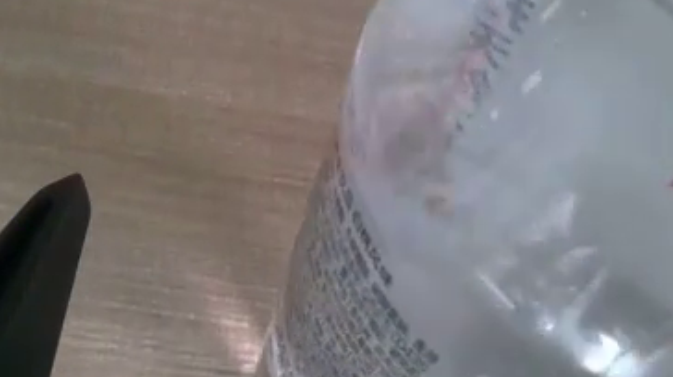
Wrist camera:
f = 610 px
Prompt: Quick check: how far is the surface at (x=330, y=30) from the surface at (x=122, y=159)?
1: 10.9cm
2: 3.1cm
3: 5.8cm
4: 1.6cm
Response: 1

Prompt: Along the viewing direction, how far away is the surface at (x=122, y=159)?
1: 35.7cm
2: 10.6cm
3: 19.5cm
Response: 3

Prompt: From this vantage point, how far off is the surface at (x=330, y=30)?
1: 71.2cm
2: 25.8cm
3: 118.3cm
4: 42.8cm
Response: 2

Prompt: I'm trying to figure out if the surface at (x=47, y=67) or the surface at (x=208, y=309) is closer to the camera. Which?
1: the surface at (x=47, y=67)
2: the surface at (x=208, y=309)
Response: 2

